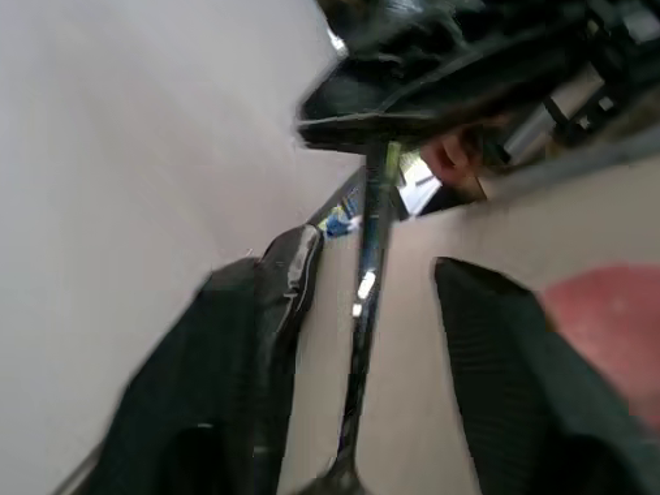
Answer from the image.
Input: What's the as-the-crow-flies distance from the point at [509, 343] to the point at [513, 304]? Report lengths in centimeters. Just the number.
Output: 0.8
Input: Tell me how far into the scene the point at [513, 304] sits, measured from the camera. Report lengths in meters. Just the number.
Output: 0.079
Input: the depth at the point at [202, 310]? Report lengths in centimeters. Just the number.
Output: 7.4
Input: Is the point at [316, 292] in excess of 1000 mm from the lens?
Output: no
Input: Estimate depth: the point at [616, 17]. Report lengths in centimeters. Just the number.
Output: 12.6
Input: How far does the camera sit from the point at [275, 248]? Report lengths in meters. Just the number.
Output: 0.775
